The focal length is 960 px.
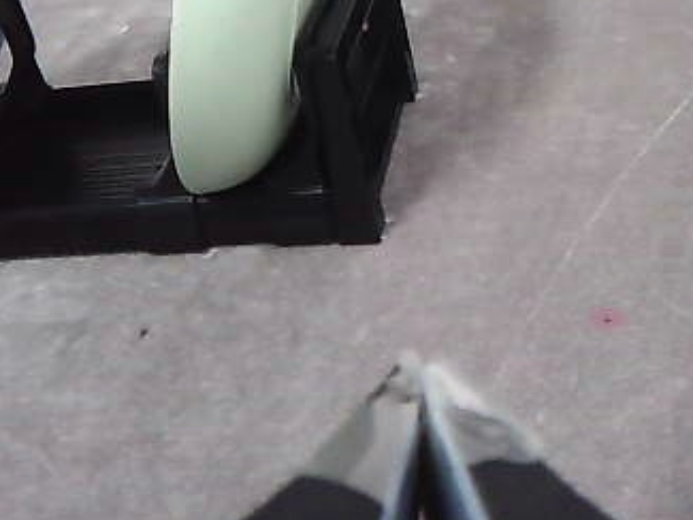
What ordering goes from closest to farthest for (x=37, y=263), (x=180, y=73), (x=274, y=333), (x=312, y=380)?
(x=180, y=73) → (x=312, y=380) → (x=274, y=333) → (x=37, y=263)

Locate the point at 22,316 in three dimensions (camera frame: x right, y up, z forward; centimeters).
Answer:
(-11.9, -2.0, 37.0)

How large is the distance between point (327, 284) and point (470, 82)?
0.148m

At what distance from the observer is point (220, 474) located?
28.8cm

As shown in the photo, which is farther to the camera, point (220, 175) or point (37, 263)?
point (37, 263)

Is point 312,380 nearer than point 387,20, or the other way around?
point 312,380

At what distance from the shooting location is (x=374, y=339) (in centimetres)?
31.9

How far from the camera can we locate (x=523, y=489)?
9.5 cm

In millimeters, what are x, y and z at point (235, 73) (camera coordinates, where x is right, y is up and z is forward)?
(-33, 56, 290)

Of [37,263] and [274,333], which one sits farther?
[37,263]

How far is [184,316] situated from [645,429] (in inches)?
6.53

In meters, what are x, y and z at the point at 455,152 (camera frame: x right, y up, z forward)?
(0.045, 0.045, 0.397)

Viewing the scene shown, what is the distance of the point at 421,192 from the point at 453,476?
28.5 centimetres

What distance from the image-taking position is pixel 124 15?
602 mm

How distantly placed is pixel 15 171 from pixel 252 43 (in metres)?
0.202

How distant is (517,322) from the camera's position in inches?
12.16

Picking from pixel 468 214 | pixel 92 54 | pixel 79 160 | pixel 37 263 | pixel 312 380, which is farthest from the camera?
pixel 92 54

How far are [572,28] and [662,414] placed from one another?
0.830 ft

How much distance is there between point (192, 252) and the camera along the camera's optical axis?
0.381 metres

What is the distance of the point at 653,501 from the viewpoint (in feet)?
0.808

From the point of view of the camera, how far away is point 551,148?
384mm

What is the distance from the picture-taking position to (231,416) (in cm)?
30.5

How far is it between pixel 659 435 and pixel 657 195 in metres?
0.114
